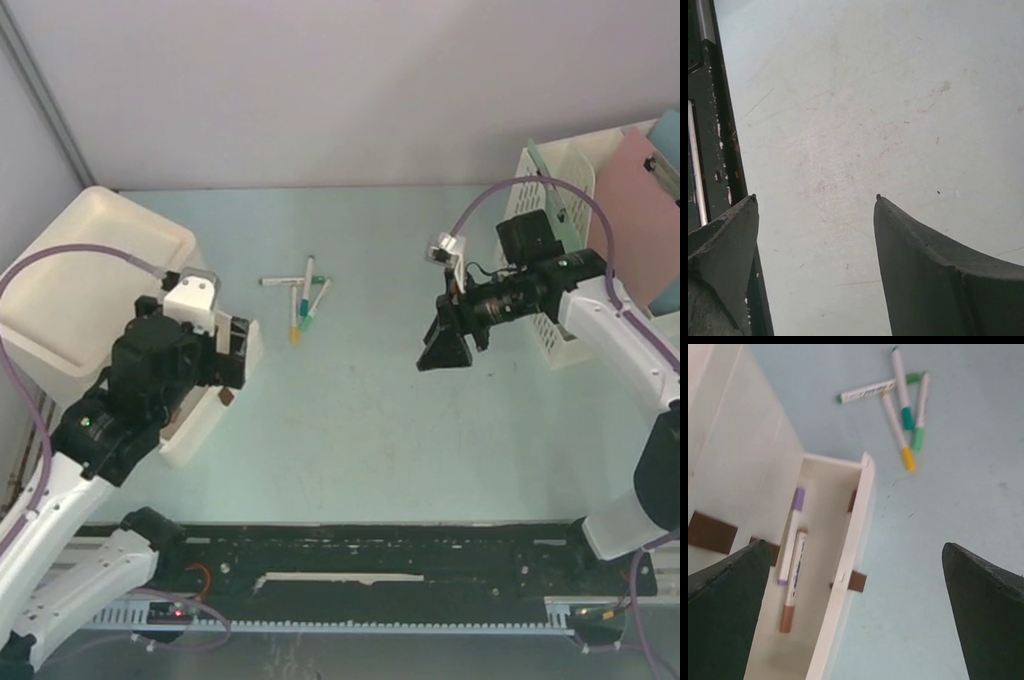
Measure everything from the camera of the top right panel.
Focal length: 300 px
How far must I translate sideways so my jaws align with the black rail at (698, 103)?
My estimate is 0.181 meters left.
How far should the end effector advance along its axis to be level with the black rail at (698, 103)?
0.284 meters from the fingertips.
